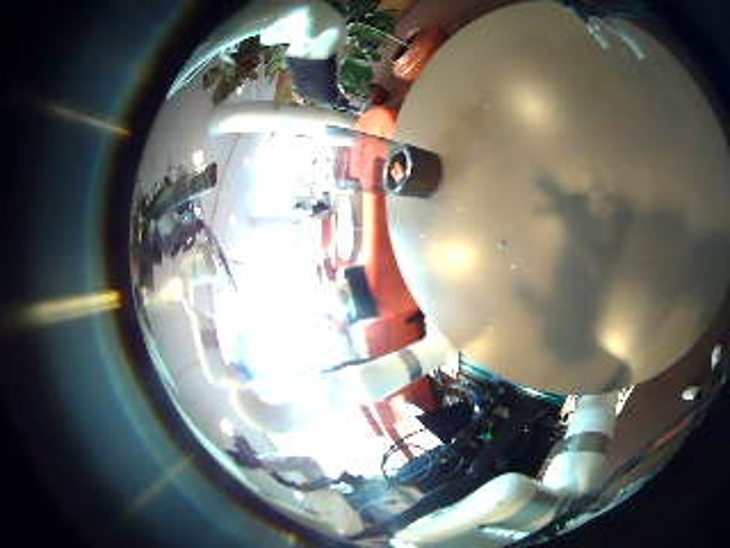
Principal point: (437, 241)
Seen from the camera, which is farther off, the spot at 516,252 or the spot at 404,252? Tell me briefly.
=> The spot at 404,252 is farther.
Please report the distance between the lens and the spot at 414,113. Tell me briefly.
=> About 17.3 in from the camera.
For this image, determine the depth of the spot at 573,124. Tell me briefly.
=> About 6.7 in from the camera.
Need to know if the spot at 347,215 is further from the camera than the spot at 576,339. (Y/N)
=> Y.
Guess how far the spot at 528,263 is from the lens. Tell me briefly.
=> I'd estimate 9.7 in.
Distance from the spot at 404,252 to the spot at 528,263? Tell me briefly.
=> Somewhere around 13.7 in.
